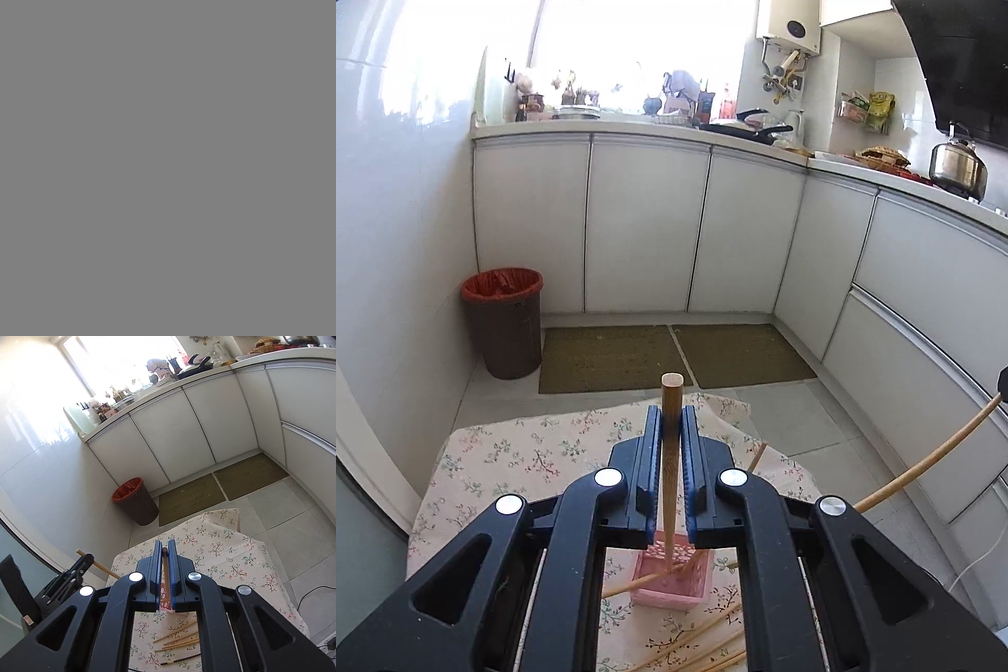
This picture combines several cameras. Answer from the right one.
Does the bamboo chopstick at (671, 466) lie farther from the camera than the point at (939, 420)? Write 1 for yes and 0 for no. 0
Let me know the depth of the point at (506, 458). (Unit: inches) Its depth is about 16.3 inches.
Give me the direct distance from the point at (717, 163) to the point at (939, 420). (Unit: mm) My estimate is 1042 millimetres.
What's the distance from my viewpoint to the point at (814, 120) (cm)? Looks like 125.8 centimetres.
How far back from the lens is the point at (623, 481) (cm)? Roughly 8.0 centimetres.
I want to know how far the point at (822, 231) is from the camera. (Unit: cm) Depth: 101.8 centimetres.
